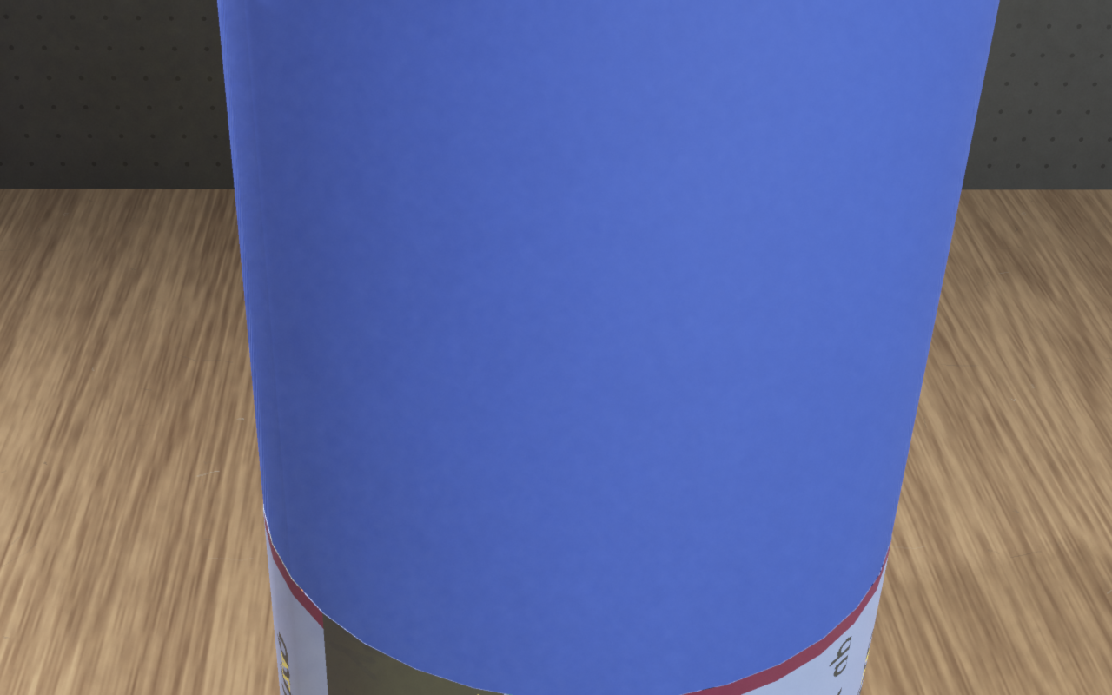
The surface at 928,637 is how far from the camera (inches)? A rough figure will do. 16 inches
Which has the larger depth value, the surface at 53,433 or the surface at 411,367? the surface at 53,433
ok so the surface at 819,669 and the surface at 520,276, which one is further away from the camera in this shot the surface at 819,669
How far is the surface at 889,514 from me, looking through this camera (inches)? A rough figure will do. 7 inches
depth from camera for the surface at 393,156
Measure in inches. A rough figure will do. 6 inches
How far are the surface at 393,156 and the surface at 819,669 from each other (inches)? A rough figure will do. 4 inches
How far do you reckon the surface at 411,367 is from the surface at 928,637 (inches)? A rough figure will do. 11 inches
